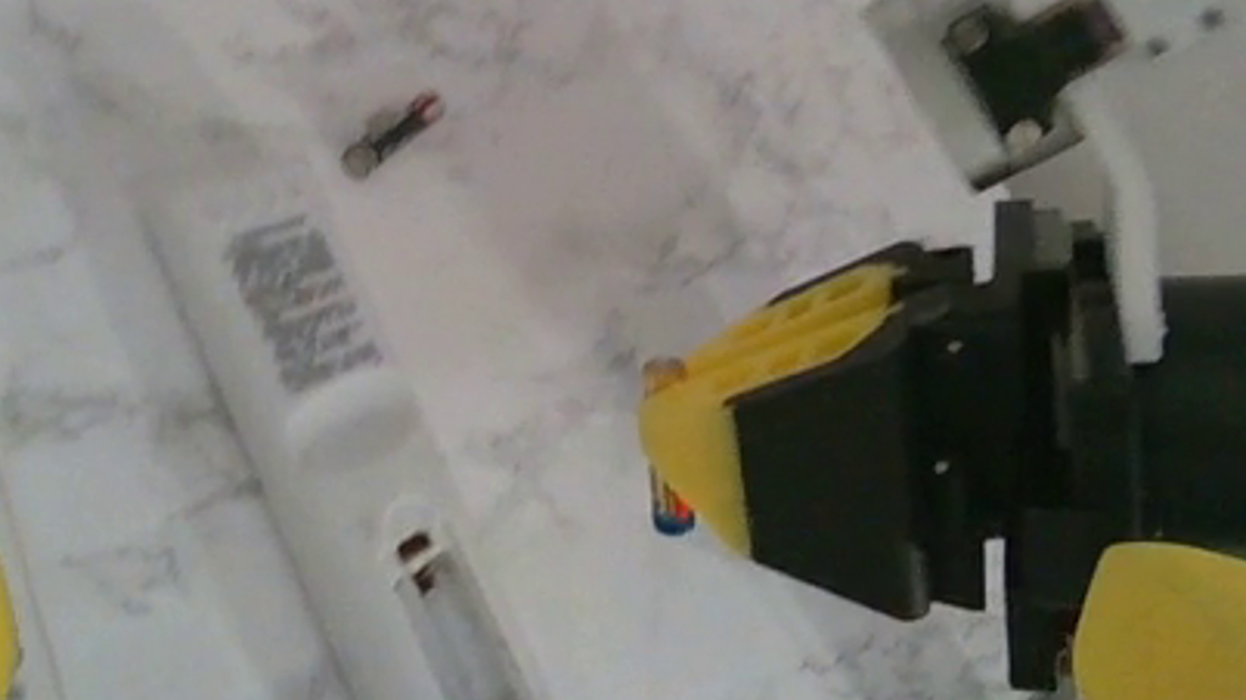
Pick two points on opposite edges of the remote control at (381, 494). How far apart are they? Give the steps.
Real size ≈ 4.6 cm
Edge pixels: (284, 535), (444, 468)
Size in the image = √((444 − 284)² + (535 − 468)²) = 173 px
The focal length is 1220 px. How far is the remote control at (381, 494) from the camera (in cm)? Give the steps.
Depth = focal length × real size / size in the image = 1220 × 4.6 / 173 = 32.4 cm
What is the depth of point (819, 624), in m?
0.438
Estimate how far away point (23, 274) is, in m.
0.288
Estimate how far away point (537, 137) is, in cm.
42.9
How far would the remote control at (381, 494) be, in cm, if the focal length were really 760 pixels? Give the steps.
Depth = focal length × real size / size in the image = 760 × 4.6 / 173 = 20.2 cm
